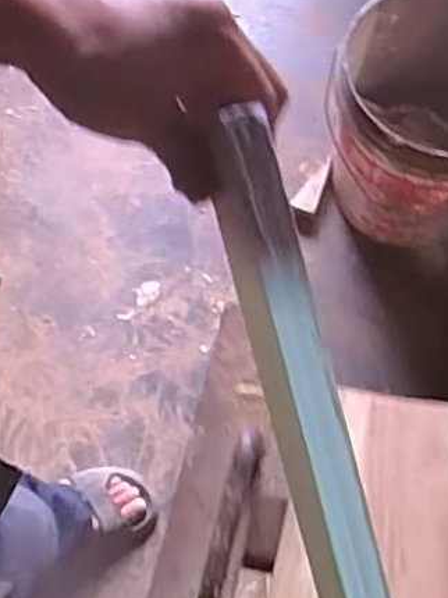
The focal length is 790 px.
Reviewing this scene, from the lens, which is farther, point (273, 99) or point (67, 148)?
point (67, 148)

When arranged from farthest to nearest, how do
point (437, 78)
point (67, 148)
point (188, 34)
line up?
point (67, 148) > point (437, 78) > point (188, 34)

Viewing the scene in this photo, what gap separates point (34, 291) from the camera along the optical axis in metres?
1.375

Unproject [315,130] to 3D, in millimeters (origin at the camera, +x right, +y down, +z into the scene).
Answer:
(172, -320, 1450)

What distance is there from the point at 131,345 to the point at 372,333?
0.413 metres

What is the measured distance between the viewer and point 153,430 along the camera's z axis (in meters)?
1.305

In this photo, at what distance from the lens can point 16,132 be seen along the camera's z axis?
4.869 ft

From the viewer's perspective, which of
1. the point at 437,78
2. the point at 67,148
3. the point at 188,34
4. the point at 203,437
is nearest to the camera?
the point at 188,34

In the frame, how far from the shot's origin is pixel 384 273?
1385mm

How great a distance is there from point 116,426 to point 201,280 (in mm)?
277

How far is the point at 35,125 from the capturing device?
1.498 metres

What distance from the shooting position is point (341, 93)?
111.2cm

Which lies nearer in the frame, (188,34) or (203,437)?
(188,34)

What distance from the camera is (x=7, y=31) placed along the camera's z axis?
0.337m

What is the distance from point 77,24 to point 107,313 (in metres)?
1.034

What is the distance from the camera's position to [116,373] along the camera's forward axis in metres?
1.332

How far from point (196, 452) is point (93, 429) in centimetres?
79.2

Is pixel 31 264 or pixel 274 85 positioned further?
pixel 31 264

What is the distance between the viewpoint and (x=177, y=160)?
365 millimetres

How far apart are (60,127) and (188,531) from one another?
1128mm

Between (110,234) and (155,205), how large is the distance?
0.095 metres

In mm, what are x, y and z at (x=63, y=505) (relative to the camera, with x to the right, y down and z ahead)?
(-231, 297, 1222)

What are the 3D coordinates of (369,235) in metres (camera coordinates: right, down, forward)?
(0.256, -0.113, 1.361)
